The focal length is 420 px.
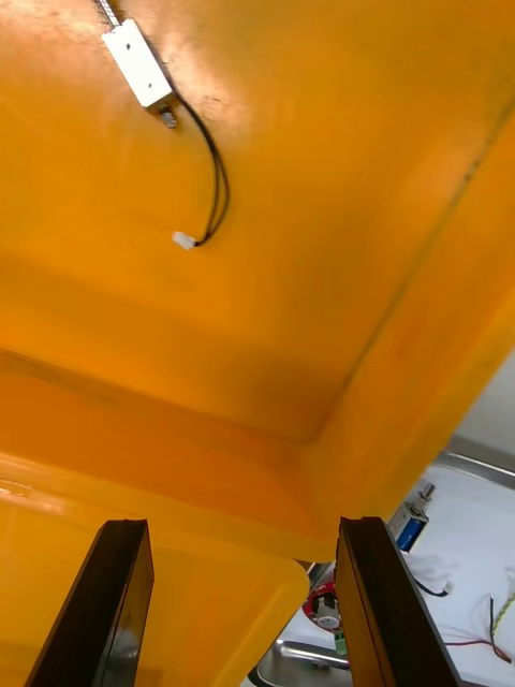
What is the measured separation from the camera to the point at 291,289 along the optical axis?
0.722 feet

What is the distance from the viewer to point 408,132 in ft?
0.625

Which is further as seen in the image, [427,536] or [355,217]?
[427,536]

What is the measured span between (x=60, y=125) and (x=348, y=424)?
0.204m

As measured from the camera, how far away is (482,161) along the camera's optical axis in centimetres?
19.6

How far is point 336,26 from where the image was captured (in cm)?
17.3

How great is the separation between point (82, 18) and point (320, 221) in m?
0.131

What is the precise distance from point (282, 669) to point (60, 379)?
0.295 metres

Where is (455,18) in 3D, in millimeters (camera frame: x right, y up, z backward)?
(87, 131, -174)

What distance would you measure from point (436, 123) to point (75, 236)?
6.97 inches

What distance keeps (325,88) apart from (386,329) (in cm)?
12.1

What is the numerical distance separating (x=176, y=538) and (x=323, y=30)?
0.236m

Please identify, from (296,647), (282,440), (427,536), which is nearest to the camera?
(282,440)

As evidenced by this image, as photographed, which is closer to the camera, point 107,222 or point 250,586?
point 107,222

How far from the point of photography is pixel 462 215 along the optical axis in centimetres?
19.8

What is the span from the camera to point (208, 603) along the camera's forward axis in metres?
0.308

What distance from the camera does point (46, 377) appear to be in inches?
9.00

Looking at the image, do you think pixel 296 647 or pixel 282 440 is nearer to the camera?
pixel 282 440

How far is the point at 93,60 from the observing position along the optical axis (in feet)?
0.575

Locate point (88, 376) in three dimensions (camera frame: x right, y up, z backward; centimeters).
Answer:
(-8.9, -2.4, -23.7)

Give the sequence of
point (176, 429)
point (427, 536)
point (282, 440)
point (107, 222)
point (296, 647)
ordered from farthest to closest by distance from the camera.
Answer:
1. point (296, 647)
2. point (427, 536)
3. point (282, 440)
4. point (176, 429)
5. point (107, 222)

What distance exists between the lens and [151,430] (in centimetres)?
22.7

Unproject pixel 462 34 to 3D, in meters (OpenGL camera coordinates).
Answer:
(0.091, 0.126, -0.176)
